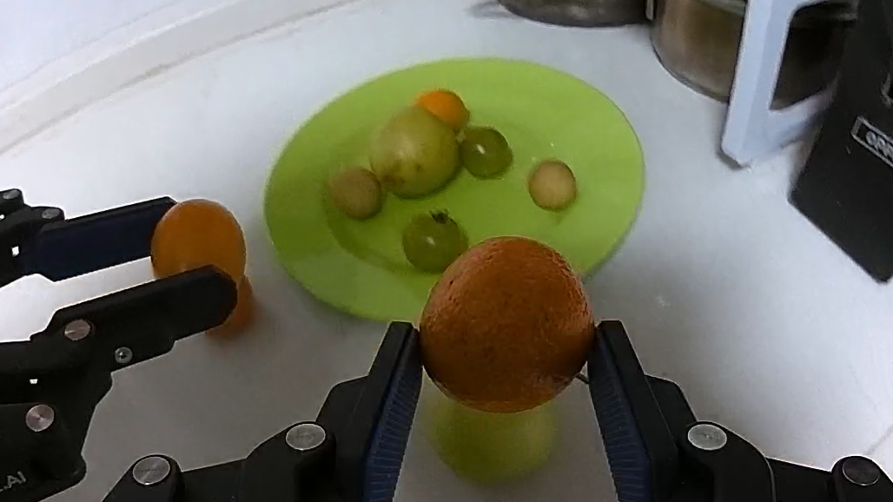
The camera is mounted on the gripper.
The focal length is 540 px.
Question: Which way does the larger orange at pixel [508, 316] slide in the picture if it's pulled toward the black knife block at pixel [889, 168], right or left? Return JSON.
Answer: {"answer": "right"}

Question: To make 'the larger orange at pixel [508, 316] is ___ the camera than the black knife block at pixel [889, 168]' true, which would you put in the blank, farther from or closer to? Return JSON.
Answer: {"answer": "closer to"}

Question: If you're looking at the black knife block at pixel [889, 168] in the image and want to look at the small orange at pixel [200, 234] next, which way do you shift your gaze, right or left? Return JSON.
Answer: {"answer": "left"}

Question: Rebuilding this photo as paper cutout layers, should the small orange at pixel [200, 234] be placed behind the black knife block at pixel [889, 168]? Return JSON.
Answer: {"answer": "no"}

